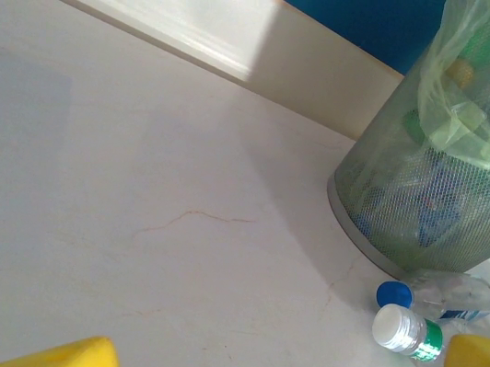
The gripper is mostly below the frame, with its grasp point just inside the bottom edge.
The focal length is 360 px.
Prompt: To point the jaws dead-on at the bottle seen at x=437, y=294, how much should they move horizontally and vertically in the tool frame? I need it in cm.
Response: It's 16.0 cm right and 15.3 cm down in the gripper's frame.

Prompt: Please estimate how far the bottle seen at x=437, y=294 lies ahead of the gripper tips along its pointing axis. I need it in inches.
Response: 8.9 in more.

